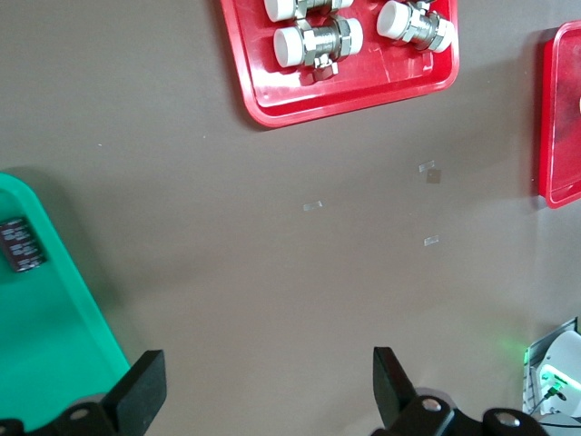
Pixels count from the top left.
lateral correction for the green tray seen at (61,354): Left
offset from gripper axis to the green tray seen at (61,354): 26cm left; 11cm down
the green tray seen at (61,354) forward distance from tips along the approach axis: 23cm
